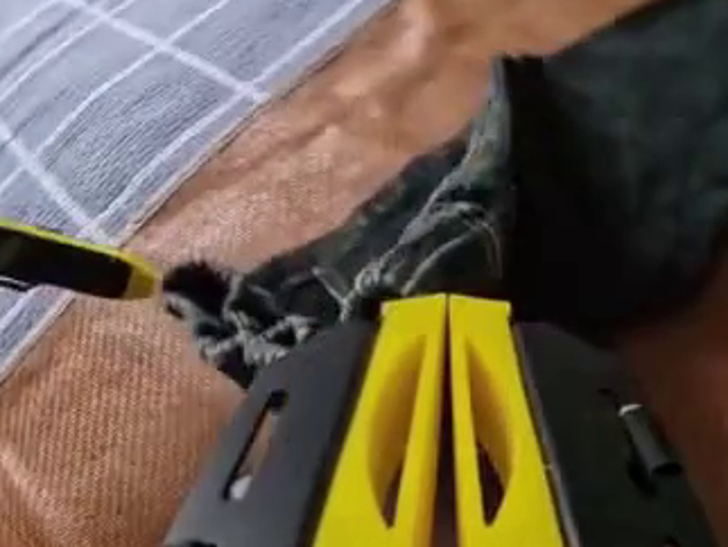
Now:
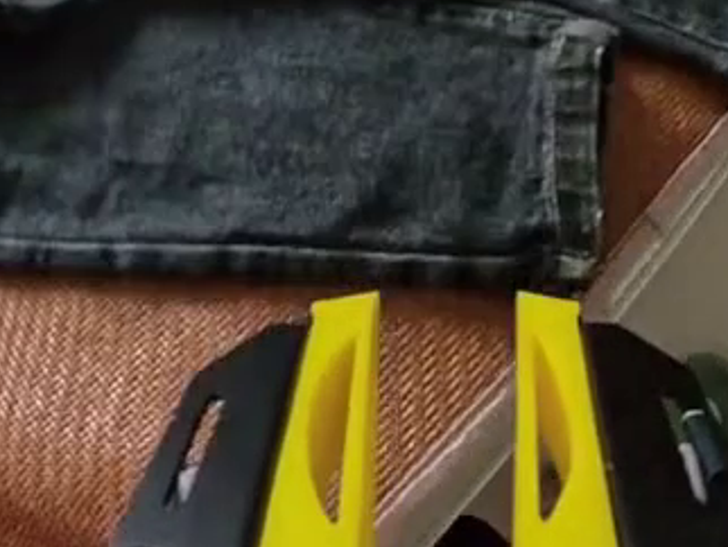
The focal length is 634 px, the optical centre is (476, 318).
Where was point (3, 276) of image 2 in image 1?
out of view
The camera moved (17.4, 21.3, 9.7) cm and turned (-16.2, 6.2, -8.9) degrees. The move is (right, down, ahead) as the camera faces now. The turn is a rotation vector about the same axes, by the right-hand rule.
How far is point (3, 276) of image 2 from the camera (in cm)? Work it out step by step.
Match in image 1: out of view, so can't triangulate
Estimated depth ≈ 24.7 cm
